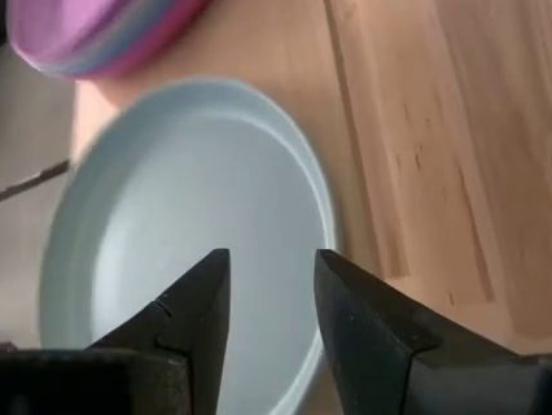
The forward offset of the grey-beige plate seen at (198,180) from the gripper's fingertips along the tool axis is 10.9 centimeters.
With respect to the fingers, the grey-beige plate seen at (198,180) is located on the left.
